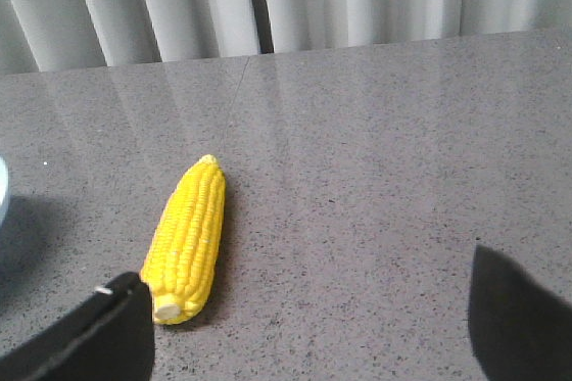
**From the camera's view, if the gripper moved a little leftward, would the space between it and the cob get smaller or larger? Format: JSON**
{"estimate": "smaller"}

**Fill the blank with left or right so the sentence is correct for the camera view: 'The gripper is not to the ___ of the cob.'
Format: JSON**
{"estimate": "left"}

